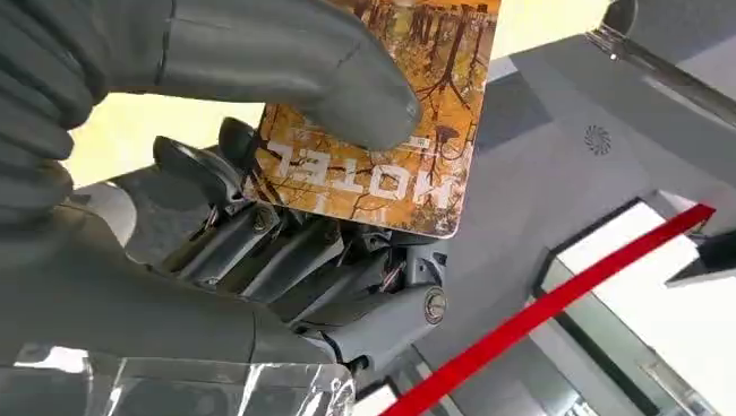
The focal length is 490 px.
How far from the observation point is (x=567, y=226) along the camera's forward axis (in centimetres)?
319.9

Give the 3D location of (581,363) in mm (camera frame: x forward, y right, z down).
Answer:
(3541, 1585, 1157)

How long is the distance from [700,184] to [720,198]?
0.176 feet

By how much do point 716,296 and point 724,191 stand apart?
2442 millimetres

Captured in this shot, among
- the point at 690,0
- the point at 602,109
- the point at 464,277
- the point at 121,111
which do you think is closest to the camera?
the point at 121,111

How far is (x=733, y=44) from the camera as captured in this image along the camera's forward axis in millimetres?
2797

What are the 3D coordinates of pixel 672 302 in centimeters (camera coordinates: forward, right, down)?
(294.4, 191.2, 59.7)

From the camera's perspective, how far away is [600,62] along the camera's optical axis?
137.8 centimetres

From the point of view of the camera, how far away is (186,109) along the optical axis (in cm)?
33.6

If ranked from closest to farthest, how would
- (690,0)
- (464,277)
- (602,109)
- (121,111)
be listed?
(121,111) → (602,109) → (690,0) → (464,277)

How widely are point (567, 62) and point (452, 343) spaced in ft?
8.092

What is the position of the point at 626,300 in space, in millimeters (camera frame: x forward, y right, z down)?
(2969, 1626, 581)

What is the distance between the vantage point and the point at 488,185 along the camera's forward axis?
2.237 metres

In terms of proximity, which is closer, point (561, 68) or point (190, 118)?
point (190, 118)

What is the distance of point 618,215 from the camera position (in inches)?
135.19

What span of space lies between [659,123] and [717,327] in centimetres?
234.0

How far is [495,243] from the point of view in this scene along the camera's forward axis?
2731 mm

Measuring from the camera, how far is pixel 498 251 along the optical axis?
2825 millimetres

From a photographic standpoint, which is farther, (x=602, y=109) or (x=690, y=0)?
(x=690, y=0)

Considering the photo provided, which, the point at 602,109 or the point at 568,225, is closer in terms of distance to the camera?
the point at 602,109

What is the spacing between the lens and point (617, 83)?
131.8 cm

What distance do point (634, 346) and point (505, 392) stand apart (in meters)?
1.266

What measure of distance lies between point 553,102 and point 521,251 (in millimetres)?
1743
